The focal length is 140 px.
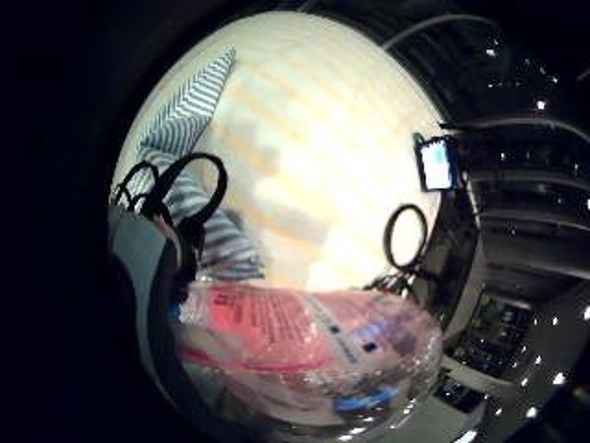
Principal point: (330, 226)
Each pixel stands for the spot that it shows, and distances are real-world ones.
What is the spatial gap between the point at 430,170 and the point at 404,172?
0.081 metres

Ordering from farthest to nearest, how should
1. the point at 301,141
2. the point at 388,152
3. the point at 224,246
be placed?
the point at 388,152, the point at 301,141, the point at 224,246

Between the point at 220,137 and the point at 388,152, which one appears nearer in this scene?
the point at 220,137

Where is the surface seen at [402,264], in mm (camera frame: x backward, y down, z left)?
(-315, 95, -180)

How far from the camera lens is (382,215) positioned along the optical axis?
0.276 metres

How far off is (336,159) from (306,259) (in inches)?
6.86

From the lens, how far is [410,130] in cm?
30.7

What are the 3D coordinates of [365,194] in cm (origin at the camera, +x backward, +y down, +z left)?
(-25.6, -6.0, -6.8)

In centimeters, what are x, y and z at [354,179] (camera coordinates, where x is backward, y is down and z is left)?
(-24.3, -8.4, -4.5)

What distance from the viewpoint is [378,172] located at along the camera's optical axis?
0.265 meters

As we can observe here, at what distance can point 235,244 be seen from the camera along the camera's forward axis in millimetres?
132

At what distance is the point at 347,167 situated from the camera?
23.5 centimetres

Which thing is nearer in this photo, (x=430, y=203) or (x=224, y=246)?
(x=224, y=246)

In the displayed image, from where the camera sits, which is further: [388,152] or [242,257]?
[388,152]

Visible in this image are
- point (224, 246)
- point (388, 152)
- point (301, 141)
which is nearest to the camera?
point (224, 246)

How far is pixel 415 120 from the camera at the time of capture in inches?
12.55

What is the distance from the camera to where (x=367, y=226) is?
0.861ft

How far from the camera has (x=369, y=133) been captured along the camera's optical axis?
25.0cm

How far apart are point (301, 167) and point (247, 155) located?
0.271ft

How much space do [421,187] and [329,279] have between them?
0.335 metres

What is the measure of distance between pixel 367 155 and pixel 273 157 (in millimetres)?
175

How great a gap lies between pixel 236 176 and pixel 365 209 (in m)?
0.223

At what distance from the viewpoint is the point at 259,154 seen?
17.5 centimetres
